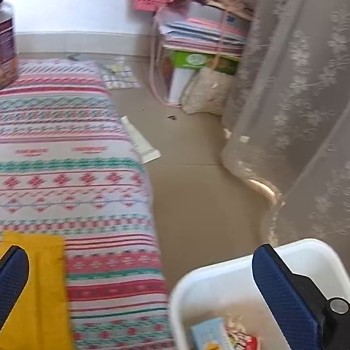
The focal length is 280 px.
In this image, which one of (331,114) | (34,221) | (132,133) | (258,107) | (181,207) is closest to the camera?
(34,221)

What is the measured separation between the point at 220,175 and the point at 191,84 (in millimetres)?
299

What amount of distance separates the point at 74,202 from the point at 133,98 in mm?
674

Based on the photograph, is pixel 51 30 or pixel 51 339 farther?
pixel 51 30

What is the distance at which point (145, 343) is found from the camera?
0.188 m

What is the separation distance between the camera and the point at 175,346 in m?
0.193

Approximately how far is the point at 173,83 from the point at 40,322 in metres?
0.781

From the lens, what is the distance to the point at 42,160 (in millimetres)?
288

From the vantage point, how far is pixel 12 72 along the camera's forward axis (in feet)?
1.196

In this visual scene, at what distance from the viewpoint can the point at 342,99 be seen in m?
0.446

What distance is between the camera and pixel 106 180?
0.288 meters

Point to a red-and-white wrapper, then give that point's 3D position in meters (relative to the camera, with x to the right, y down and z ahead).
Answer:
(248, 346), at (0.126, 0.274, 0.374)

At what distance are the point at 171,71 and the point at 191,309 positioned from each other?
0.705 m

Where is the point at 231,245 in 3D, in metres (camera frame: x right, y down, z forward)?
(0.123, 0.151, 0.582)

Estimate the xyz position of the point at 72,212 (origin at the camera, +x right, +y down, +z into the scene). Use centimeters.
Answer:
(-9.8, 3.7, 25.3)

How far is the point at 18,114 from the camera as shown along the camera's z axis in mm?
326

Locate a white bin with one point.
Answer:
[187,302]

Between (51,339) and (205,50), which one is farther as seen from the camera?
(205,50)

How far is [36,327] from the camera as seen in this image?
0.166 meters
